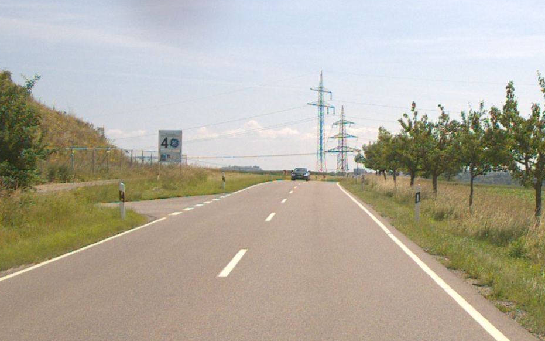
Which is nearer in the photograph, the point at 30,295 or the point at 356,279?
the point at 30,295

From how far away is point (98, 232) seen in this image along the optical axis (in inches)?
823

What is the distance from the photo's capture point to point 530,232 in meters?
20.5

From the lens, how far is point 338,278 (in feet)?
42.5

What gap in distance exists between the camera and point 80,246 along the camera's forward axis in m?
18.7

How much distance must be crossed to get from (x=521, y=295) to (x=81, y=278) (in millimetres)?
5971

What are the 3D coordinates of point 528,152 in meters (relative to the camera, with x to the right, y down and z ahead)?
(6.22, -0.42, 22.59)

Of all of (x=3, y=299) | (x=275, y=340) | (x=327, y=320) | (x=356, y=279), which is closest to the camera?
(x=275, y=340)

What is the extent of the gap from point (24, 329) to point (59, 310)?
1.20 metres

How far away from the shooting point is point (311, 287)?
12.0 meters

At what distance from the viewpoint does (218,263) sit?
14.9 metres

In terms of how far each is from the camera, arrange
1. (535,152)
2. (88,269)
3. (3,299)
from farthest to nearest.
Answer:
(535,152) → (88,269) → (3,299)

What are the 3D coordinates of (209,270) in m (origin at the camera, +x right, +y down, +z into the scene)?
(-0.90, 1.38, 13.75)

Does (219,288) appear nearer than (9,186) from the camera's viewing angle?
Yes

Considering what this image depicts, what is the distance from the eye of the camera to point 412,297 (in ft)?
36.1

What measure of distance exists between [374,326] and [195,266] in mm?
5793

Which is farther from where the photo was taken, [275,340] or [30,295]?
[30,295]

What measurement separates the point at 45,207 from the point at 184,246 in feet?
25.7

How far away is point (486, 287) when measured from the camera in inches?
495

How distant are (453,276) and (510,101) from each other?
33.2 ft

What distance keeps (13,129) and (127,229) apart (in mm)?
4021

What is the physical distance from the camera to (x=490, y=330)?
8.89 metres

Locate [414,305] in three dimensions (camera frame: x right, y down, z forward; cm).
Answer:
(159, 144, 1052)
